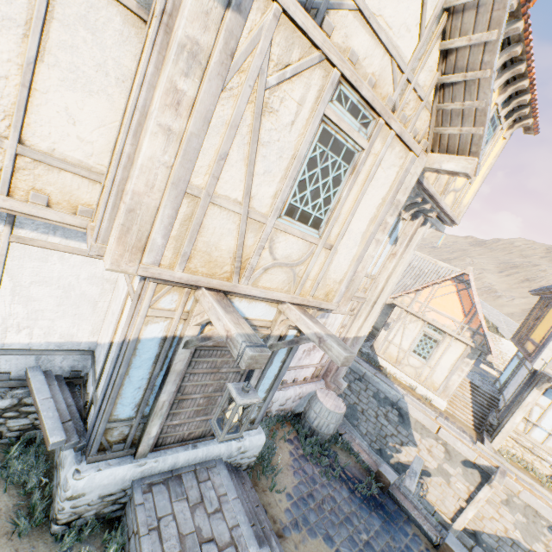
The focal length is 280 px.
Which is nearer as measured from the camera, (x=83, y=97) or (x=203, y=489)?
(x=83, y=97)

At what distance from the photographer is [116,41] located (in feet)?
9.59

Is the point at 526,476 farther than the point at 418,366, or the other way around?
the point at 418,366

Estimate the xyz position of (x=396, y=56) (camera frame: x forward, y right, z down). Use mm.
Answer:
(3666, 1598, -2916)

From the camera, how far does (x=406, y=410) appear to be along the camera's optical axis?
12148 millimetres

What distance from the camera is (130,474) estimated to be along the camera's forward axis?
4.05m

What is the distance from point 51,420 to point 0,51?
421 centimetres

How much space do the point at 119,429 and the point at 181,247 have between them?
288cm

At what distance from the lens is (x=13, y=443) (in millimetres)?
4520

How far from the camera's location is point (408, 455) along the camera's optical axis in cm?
1208

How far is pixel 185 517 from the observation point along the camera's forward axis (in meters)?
3.97

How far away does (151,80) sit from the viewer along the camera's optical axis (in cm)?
250

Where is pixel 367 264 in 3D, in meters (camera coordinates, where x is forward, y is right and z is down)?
(5.04, 1.68, -0.21)

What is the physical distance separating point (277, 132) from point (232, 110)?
560 mm

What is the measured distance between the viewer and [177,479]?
4.39 m

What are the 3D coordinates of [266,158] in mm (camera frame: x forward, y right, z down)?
(3127, -112, -1334)

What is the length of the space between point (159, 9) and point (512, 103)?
7889 millimetres

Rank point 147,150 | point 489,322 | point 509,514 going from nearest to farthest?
point 147,150, point 509,514, point 489,322

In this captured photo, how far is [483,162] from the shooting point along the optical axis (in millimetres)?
7301

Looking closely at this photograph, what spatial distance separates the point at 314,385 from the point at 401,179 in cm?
629

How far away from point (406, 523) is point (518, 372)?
11.4 m

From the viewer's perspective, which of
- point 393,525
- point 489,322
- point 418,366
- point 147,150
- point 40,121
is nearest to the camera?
point 147,150

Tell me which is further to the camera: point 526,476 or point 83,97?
point 526,476
